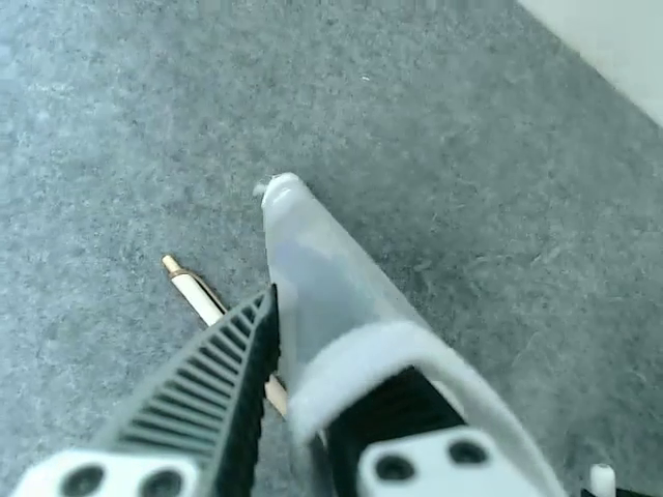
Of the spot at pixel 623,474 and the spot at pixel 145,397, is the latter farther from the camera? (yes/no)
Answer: No.
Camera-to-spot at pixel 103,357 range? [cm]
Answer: 26.2
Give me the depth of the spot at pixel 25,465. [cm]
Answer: 24.6
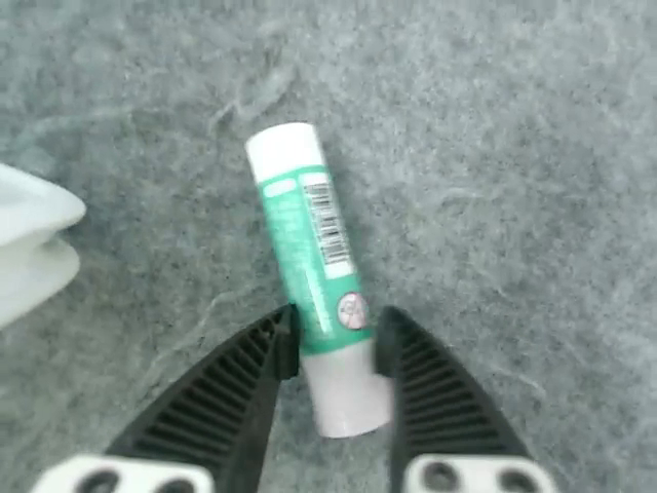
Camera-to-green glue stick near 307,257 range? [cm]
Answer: 12.3
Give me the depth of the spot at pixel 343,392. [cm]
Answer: 11.6
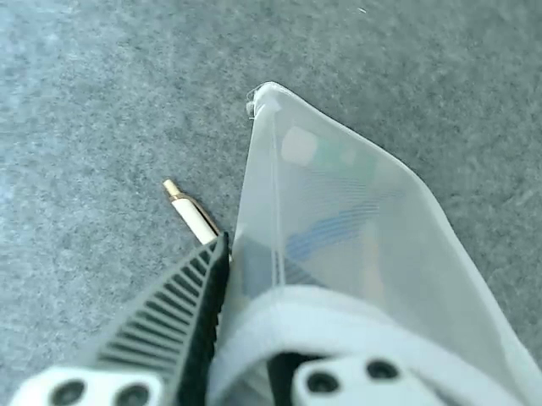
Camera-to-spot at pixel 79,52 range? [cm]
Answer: 23.7
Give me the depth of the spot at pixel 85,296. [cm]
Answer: 24.0
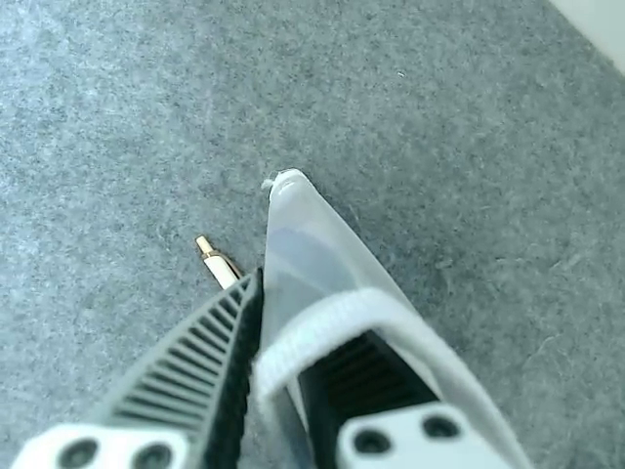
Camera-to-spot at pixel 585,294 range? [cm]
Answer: 29.9
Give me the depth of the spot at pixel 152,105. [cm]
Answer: 27.2
